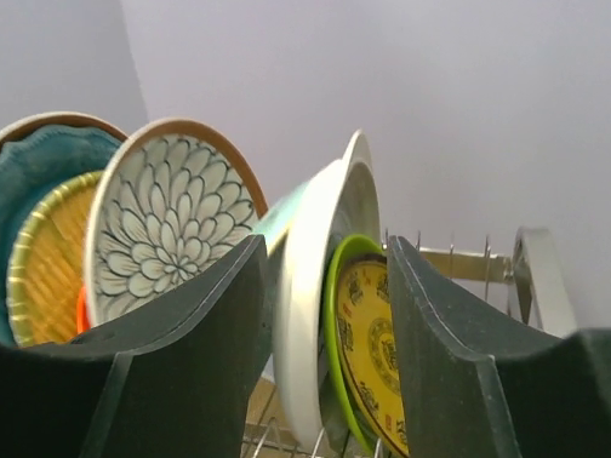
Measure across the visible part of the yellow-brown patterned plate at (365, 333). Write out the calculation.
Real size ~ 11.2 cm
Edges: (357, 257), (377, 433)
Size in pixels = sqrt((377 - 357)**2 + (433 - 257)**2) = 177 px
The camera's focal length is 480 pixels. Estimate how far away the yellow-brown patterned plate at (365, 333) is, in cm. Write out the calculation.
Distance = focal length * real size / size in pixels = 480 * 11.2 / 177 = 30.4 cm
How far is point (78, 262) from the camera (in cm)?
33.0
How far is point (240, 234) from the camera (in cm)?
41.1
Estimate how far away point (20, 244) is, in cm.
29.1
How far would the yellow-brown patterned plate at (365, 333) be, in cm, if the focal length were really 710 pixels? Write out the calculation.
Distance = focal length * real size / size in pixels = 710 * 11.2 / 177 = 44.9 cm
